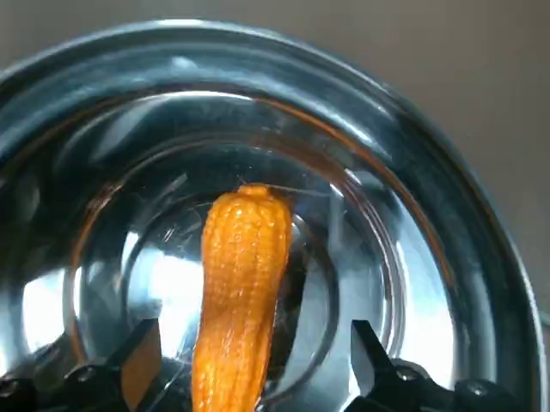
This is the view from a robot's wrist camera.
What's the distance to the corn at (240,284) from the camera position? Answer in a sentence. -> The camera sees the corn at (240,284) at a depth of 17.4 centimetres.
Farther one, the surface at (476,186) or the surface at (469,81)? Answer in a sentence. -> Looking at the surface at (476,186) and the surface at (469,81), the one further back is the surface at (469,81).
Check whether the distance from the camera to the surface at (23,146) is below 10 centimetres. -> nope
